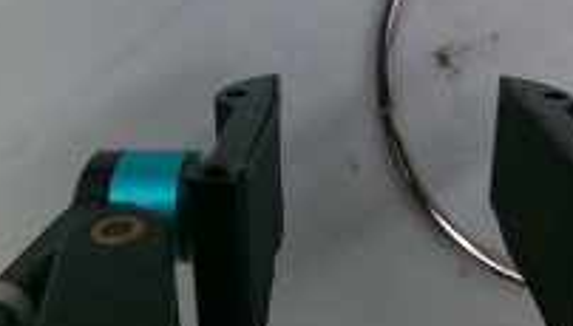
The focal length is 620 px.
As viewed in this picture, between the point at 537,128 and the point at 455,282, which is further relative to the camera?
the point at 455,282

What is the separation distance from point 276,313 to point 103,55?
2.50 inches

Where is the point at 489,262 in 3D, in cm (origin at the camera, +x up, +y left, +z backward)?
(-2.0, -4.1, -12.5)

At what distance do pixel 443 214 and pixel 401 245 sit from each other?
1.1 cm

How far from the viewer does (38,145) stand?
0.127 metres

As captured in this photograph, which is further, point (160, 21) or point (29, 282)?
point (160, 21)

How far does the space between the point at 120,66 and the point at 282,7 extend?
0.034m

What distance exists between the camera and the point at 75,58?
121 mm

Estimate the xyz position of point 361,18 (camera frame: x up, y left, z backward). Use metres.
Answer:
(0.027, -0.014, -0.114)

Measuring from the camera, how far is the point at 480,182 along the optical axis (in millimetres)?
121

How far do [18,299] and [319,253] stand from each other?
6.8cm

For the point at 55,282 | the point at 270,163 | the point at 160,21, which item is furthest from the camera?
the point at 160,21

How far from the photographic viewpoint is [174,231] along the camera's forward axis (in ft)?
0.261

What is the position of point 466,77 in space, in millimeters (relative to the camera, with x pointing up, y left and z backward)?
(16, -35, -115)

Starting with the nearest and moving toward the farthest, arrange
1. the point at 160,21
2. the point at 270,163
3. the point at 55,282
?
the point at 55,282
the point at 270,163
the point at 160,21

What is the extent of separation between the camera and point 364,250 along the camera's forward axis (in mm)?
128

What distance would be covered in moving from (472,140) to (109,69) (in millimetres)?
72

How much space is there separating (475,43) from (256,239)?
0.202 ft

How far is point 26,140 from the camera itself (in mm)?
127

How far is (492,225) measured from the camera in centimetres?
12.4

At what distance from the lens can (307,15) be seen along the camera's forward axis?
11.4cm

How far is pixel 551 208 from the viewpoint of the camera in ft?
0.250

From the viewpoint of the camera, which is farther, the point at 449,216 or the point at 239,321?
the point at 449,216
